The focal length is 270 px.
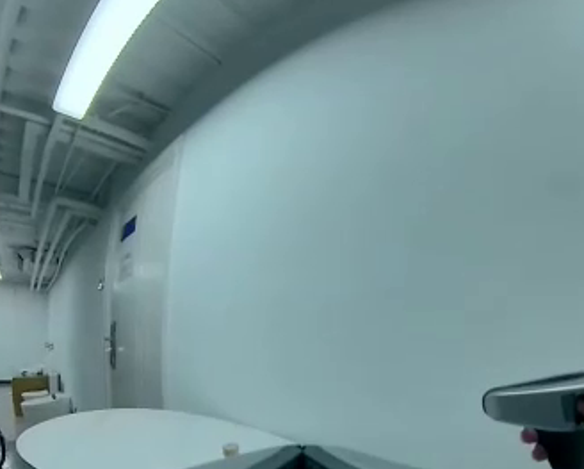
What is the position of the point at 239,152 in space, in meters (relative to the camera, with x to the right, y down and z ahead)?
(-0.200, -0.320, 1.061)

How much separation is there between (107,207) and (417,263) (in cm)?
251.7

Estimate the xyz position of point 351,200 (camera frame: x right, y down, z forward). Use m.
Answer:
(0.150, -0.089, 0.694)

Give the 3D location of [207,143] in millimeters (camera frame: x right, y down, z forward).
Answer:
(-384, -429, 1251)

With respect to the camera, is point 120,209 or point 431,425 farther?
point 120,209

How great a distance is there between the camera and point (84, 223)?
7.985 feet

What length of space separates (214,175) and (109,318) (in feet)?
4.463

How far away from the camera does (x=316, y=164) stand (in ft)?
2.633

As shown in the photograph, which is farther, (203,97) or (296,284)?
(203,97)

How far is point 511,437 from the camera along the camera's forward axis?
31.6 centimetres

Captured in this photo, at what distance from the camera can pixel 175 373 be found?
0.980 metres

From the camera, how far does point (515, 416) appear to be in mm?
132

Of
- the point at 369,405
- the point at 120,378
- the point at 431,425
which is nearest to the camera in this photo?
the point at 431,425

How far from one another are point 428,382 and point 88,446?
2.800 ft

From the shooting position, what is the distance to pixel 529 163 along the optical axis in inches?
18.25

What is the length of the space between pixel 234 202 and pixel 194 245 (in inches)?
10.25

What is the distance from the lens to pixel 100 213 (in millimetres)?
2286

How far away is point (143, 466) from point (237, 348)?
1.452 feet

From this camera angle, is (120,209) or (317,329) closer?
(317,329)

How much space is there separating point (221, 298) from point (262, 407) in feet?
1.302

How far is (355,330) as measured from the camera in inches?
22.98

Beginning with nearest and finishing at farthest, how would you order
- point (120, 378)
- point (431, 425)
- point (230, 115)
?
point (431, 425) < point (230, 115) < point (120, 378)

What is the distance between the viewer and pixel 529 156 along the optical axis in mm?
466
